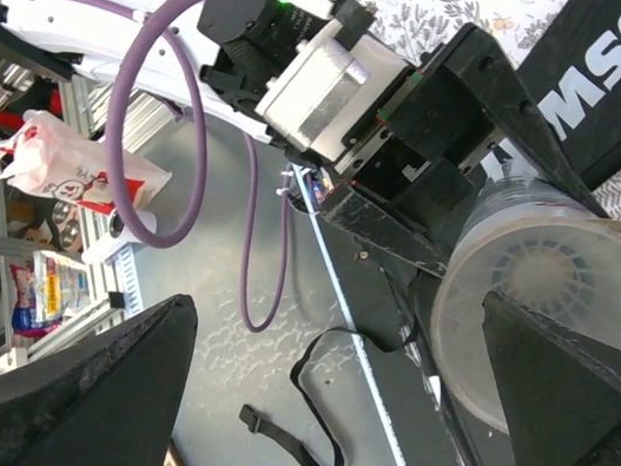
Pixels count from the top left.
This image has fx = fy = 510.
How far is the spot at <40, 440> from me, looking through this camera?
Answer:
About 7.5 cm.
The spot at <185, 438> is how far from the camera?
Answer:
About 71.1 cm.
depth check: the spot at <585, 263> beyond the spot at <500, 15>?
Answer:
No.
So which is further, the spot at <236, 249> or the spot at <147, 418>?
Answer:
The spot at <236, 249>.
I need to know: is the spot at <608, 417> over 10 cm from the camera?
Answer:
No.
